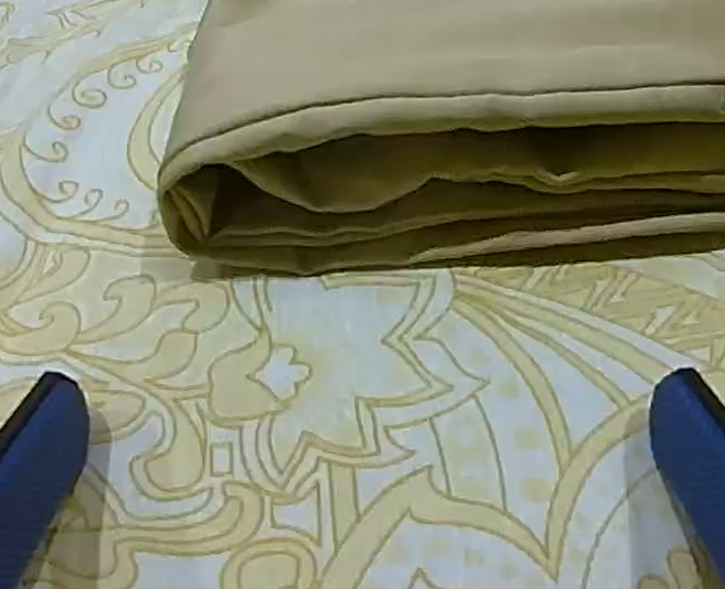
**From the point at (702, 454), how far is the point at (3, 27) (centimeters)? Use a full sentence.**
The 3D distance between the point at (702, 454) and the point at (3, 27) comes to 25.1 centimeters.

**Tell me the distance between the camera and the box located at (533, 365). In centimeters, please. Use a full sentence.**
I can't see the box here.

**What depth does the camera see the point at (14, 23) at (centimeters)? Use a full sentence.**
Seen from the camera, the point at (14, 23) lies at a depth of 21.3 centimeters.

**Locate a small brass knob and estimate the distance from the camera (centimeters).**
I don't see a small brass knob.

